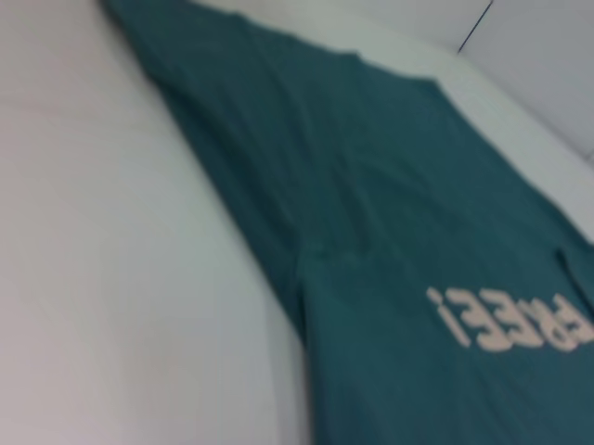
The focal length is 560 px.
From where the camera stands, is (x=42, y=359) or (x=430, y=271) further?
(x=430, y=271)

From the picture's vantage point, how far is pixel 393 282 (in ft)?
1.276

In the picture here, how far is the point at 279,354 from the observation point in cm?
29.3

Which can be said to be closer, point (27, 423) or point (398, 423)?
point (27, 423)

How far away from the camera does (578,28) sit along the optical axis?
1030 millimetres

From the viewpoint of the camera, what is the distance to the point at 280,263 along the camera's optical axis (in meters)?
0.349

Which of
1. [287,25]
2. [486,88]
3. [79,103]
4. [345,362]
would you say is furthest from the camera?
[486,88]

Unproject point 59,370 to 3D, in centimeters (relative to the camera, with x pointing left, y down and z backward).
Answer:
(9.4, 5.9, -23.1)

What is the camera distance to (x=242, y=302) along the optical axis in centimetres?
31.1

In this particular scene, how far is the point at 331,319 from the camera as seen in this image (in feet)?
1.069

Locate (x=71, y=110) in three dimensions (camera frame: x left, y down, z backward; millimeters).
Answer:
(145, -76, -377)

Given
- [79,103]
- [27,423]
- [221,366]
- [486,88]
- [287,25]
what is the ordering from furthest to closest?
[486,88] → [287,25] → [79,103] → [221,366] → [27,423]

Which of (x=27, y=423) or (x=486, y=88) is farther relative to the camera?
(x=486, y=88)

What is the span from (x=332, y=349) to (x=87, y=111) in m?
0.229

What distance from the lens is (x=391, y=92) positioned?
2.489 ft

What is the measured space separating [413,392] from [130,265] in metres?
0.166

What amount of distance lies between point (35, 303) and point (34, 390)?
0.144ft

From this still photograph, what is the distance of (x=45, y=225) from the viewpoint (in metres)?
0.287

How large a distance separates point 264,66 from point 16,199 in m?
0.373

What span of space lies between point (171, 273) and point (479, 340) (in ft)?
0.696

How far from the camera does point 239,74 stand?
558 mm

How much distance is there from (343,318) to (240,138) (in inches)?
7.43

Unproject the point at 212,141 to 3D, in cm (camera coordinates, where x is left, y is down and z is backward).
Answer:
(6.0, -6.4, -42.9)
